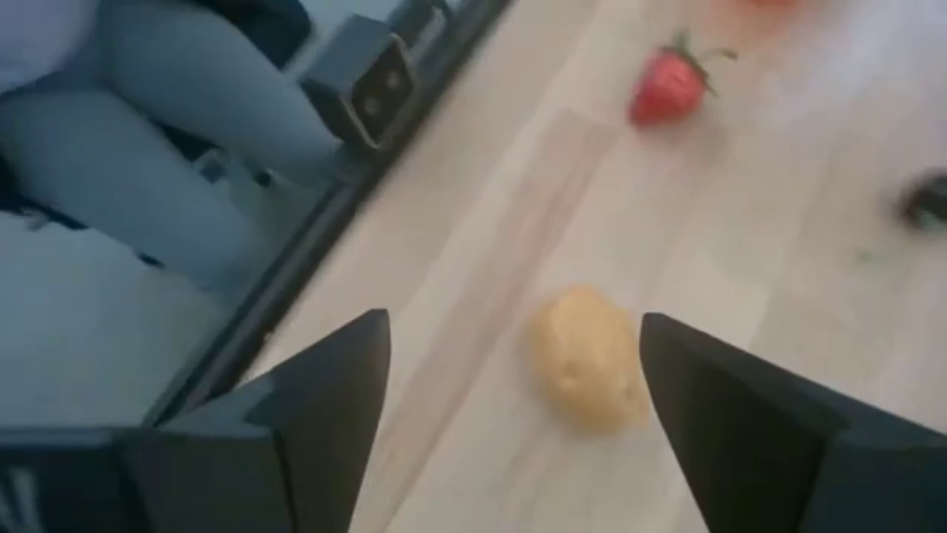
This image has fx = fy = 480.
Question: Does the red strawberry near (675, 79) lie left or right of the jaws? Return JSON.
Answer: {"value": "right"}

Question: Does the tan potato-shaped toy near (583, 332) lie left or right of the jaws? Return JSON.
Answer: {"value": "right"}

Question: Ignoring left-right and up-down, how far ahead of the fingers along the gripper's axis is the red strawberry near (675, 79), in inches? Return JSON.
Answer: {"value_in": 6}

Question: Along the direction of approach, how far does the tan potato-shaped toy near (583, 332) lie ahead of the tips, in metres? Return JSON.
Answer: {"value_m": 0.06}

